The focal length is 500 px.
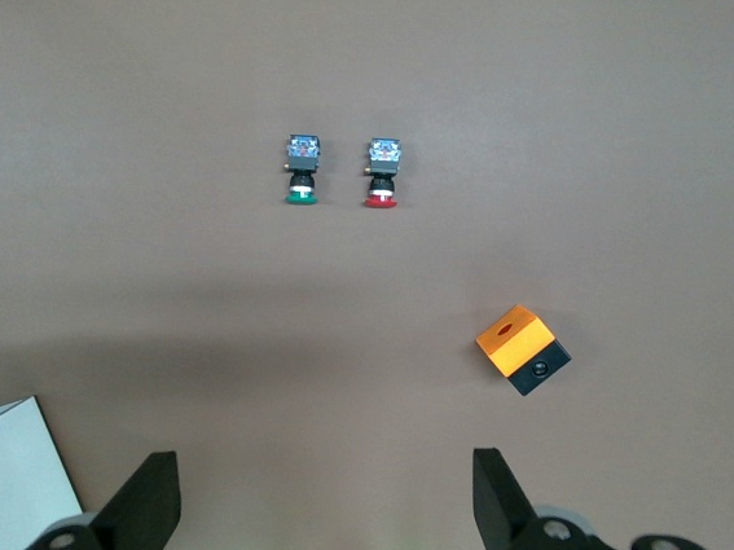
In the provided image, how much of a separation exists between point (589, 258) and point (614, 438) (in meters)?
0.246

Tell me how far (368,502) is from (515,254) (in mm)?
390

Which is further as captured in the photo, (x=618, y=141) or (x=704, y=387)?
(x=704, y=387)

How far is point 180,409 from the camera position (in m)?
0.663

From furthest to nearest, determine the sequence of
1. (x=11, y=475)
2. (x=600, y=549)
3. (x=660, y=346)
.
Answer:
1. (x=660, y=346)
2. (x=11, y=475)
3. (x=600, y=549)

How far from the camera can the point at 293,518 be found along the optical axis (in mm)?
688

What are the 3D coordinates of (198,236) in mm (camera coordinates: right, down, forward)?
(-213, -49, 629)

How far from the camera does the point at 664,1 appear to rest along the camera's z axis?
1.915 feet

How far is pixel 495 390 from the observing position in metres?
0.657

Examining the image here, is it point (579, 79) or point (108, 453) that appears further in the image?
point (108, 453)

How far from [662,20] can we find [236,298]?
2.006 ft

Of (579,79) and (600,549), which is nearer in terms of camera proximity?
(600,549)

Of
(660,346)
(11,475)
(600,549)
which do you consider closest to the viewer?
(600,549)

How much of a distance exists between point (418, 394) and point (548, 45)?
457 mm

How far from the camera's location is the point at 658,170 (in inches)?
24.12

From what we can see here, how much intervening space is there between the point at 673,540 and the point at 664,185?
2.039 feet

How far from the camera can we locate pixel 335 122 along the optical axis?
60.8 cm

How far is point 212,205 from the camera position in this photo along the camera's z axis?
62.3 centimetres

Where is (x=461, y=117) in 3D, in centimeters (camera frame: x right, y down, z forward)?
(11.4, -19.1, 60.6)

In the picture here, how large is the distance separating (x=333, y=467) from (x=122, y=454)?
28.9 cm

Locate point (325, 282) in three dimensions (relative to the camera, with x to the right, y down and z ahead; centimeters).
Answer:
(-5.3, 1.0, 63.7)

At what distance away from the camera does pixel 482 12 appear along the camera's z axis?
587 millimetres

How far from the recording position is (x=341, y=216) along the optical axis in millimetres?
625
